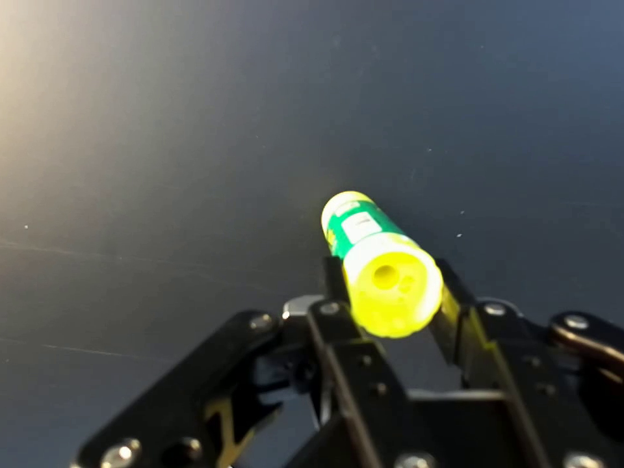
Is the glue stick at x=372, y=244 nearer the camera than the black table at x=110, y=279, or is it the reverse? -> the glue stick
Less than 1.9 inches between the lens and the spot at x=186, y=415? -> no
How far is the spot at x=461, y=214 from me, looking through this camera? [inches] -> 10.7 inches
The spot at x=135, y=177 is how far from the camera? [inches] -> 10.1 inches
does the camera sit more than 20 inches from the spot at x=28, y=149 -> no
